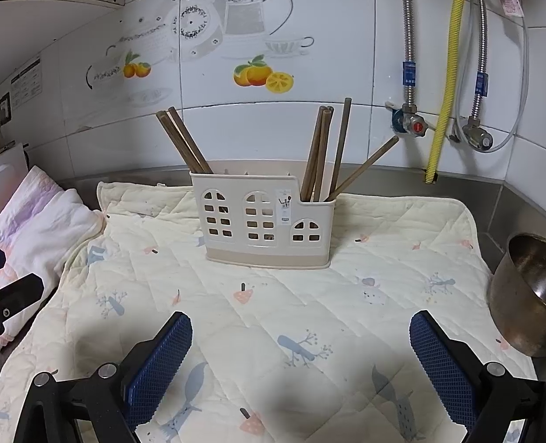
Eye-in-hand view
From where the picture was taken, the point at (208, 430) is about 18.7cm away.
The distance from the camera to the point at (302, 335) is 28.5cm.
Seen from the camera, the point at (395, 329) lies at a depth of 27.8cm.
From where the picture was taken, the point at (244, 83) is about 41.7cm away.
